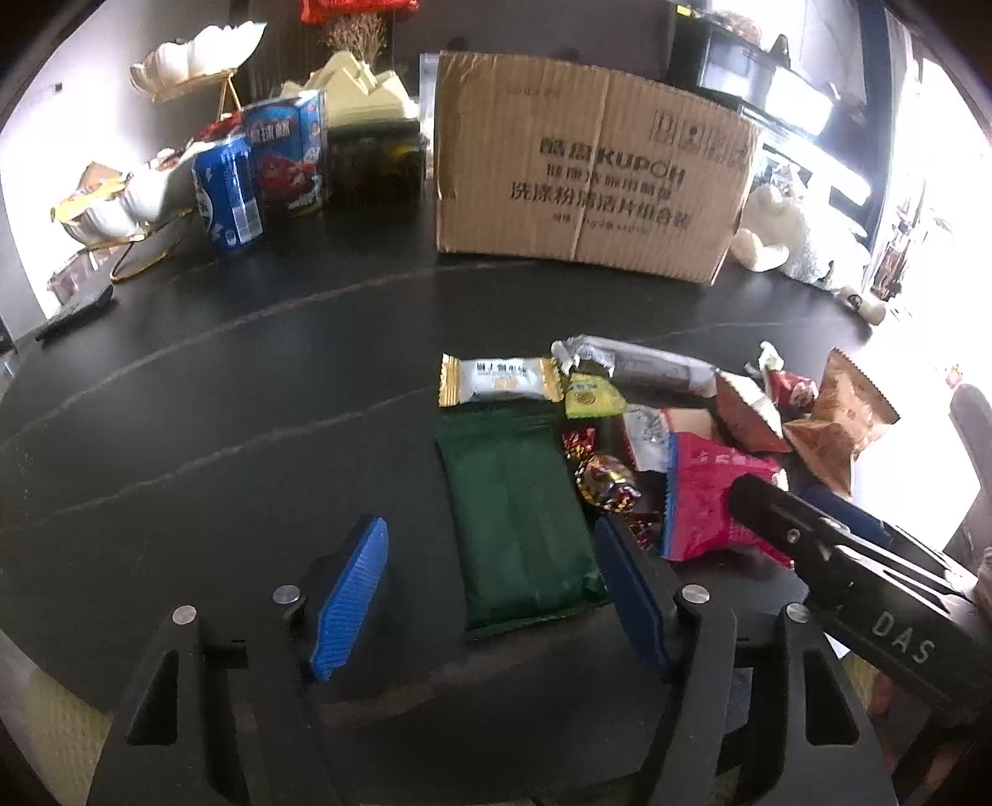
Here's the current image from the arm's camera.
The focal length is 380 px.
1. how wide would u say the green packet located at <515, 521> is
About 4.7 centimetres
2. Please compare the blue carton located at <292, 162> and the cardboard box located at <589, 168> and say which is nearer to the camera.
The cardboard box
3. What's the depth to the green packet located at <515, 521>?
About 13.5 centimetres
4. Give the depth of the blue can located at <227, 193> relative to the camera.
About 22.4 centimetres
